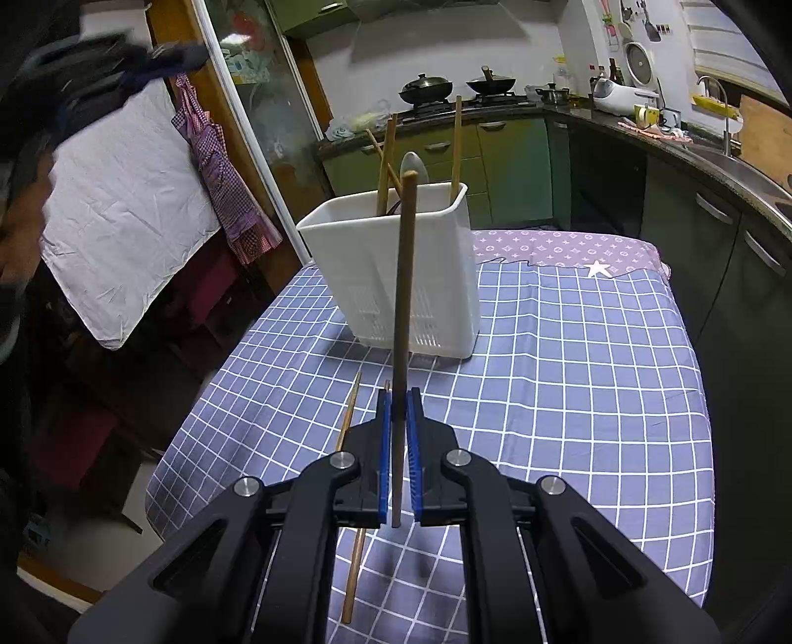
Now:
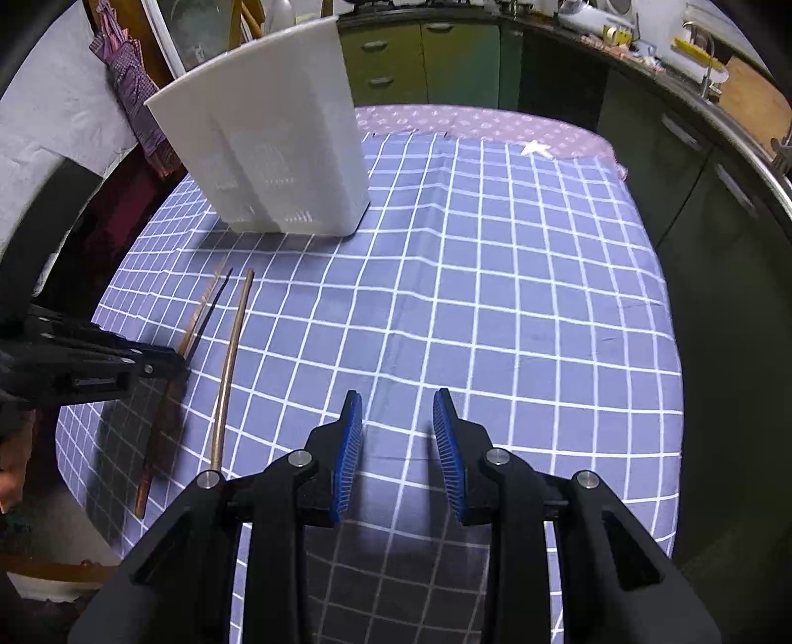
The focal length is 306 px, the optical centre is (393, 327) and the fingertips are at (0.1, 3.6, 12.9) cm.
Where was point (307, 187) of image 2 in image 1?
[443, 323]
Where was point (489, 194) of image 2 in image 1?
[568, 319]
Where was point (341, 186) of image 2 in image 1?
[469, 323]
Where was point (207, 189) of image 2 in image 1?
[347, 310]
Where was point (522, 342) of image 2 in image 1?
[596, 434]
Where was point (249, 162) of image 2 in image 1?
[396, 297]
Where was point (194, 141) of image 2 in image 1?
[346, 271]
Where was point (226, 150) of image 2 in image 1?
[376, 284]
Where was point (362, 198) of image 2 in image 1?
[476, 329]
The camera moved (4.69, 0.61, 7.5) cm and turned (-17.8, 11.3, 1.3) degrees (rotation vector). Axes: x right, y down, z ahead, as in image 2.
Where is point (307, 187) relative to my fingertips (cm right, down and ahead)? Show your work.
Same point in image 1: (443, 323)
Lens distortion: too large to triangulate
Estimated depth ≈ 18.2 cm
Right of the camera ≈ -5.7 cm
Down from the camera ≈ -9.2 cm
Offset = (right, down, depth) − fingertips = (-5.7, -9.2, 18.2) − (0.1, 3.6, 12.9) = (-5.8, -12.8, 5.3) cm
Between the fingers? no
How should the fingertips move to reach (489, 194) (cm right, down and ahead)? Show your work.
Same point in image 1: (568, 319)
Lens distortion: too large to triangulate
Estimated depth ≈ 23.0 cm
Right of the camera ≈ 8.1 cm
Down from the camera ≈ -11.1 cm
Offset = (right, down, depth) − fingertips = (8.1, -11.1, 23.0) − (0.1, 3.6, 12.9) = (8.0, -14.7, 10.1) cm
Between the fingers? no
